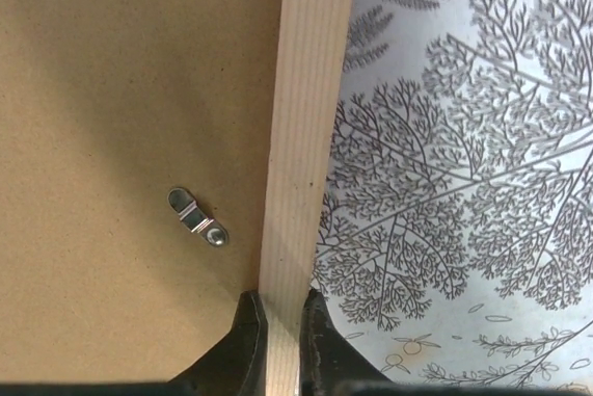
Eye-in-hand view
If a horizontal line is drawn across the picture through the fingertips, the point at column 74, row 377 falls below it.
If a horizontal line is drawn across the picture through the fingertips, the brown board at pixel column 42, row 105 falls above it.
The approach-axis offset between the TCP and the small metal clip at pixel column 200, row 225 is 1.7 cm.
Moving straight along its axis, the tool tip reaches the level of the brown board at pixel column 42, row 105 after 3.6 cm.
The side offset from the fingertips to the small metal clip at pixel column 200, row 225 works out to 2.7 cm to the left.
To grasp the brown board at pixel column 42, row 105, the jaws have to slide left.
